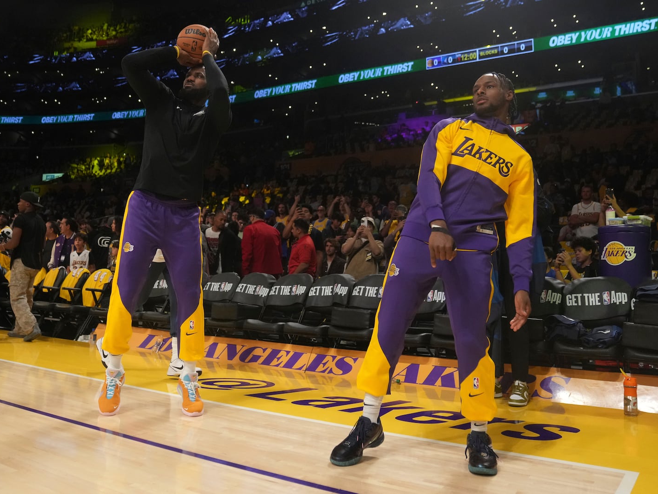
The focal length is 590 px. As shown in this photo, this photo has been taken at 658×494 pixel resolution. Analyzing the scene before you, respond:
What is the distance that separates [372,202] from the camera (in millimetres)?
13665

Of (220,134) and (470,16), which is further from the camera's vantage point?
(470,16)

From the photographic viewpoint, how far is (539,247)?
416 centimetres

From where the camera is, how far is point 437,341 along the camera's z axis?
15.8ft

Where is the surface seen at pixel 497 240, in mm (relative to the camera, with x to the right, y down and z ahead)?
(801, -29, 2825)

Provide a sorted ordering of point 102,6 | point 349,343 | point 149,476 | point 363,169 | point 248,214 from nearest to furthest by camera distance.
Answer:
1. point 149,476
2. point 349,343
3. point 248,214
4. point 363,169
5. point 102,6

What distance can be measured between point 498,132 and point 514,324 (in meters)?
0.92

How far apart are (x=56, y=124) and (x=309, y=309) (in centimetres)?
3078

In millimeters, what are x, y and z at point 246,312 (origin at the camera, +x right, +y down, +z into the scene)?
(-891, 701, 6343)

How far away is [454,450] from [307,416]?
98 centimetres

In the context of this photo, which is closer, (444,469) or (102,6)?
(444,469)

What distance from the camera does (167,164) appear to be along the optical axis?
3464mm

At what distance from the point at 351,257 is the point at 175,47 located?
13.8 ft

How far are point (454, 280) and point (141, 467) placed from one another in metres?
1.59

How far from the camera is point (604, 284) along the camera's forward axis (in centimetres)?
462

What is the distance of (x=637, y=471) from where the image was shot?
103 inches

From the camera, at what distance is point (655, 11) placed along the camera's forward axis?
18675mm

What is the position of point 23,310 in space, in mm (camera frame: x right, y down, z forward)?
(-3752, 785, 7209)

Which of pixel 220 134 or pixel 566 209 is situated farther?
pixel 566 209

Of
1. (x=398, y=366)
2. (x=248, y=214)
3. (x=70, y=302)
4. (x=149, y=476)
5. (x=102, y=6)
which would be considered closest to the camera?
(x=149, y=476)

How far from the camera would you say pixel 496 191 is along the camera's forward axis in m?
2.78

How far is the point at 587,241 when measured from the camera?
5.99 m

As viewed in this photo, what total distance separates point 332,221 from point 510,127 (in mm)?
7208
